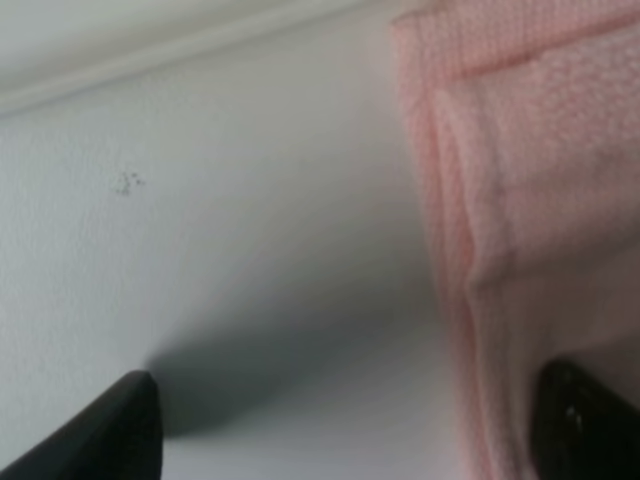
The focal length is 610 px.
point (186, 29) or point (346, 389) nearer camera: Point (186, 29).
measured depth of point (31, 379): 11.6 centimeters.
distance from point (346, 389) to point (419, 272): 2.8 centimeters.
